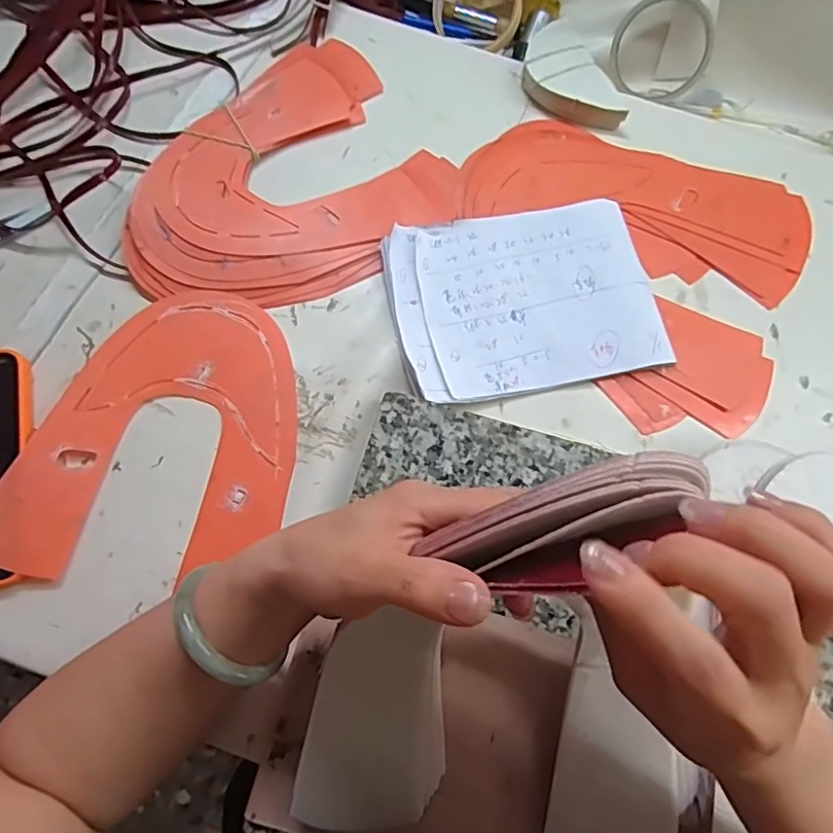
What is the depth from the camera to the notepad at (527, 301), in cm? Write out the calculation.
Edge pixels: (393, 322), (646, 275)
True size across the line of sight ≈ 19.9 cm
Size in the image = √((646 − 393)² + (322 − 275)²) = 257 px
Focal length ≈ 580 px
Distance from the camera = focal length × true size / size in the image = 580 × 19.9 / 257 = 44.9 cm
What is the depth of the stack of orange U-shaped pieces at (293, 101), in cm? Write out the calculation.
Edge pixels: (131, 275), (382, 88)
True size across the line of sight ≈ 25.5 cm
Size in the image = √((382 − 131)² + (275 − 88)²) = 313 px
Distance from the camera = focal length × true size / size in the image = 580 × 25.5 / 313 = 47.3 cm
